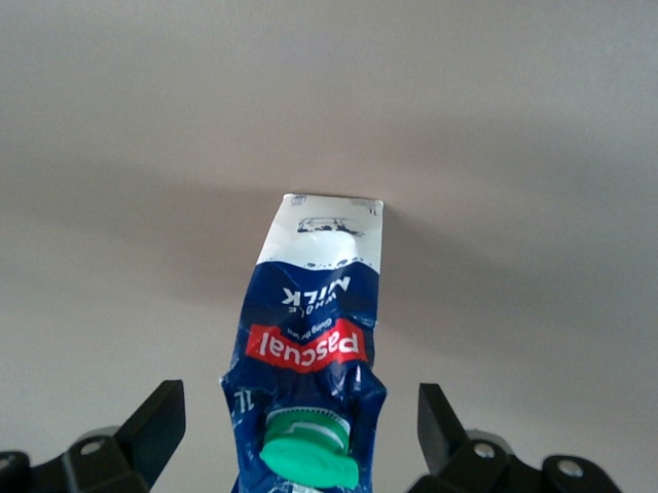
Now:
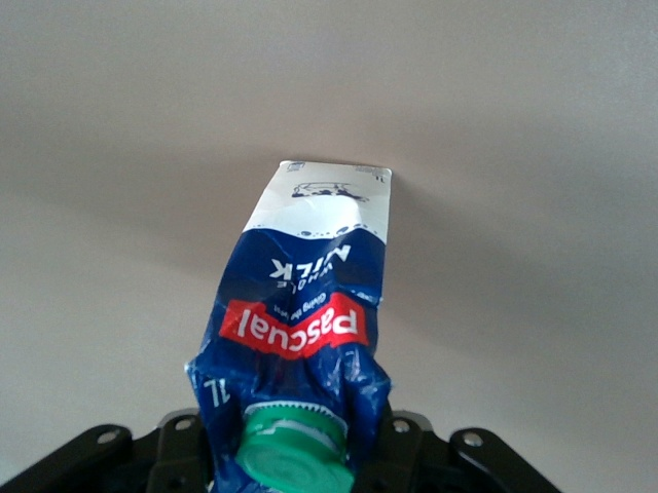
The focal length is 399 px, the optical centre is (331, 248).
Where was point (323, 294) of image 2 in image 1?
[329, 319]
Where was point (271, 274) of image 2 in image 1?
[283, 301]
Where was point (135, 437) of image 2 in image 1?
hidden
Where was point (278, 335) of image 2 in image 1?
[291, 353]
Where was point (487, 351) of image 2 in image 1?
[479, 357]
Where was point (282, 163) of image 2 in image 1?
[285, 196]
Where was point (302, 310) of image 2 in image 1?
[311, 332]
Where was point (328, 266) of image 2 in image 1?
[332, 295]
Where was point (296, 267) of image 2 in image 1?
[303, 294]
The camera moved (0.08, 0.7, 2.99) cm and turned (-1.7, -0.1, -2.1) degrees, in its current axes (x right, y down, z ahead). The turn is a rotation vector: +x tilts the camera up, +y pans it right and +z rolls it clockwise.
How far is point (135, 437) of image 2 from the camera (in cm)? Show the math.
Match in image 1: hidden, so can't triangulate
Depth ≈ 44.0 cm
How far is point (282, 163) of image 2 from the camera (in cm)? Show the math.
Match in image 1: (285, 196)
Lens distortion: small
Corrected for the turn = (285, 196) rotated by (1.7, 0.1, 2.1) degrees = (288, 182)
Shift in y = 182 − 163 = 19 px
Pixels from centre = 182 − 248 = -66 px
Depth = (focal length × move down − pixels from centre × move ahead) ÷ shift = (399 × 0.7 − (-66) × 2.99) ÷ 19 = (279.3 − (-197.34)) ÷ 19 = 476.64 ÷ 19 = 25.1 cm
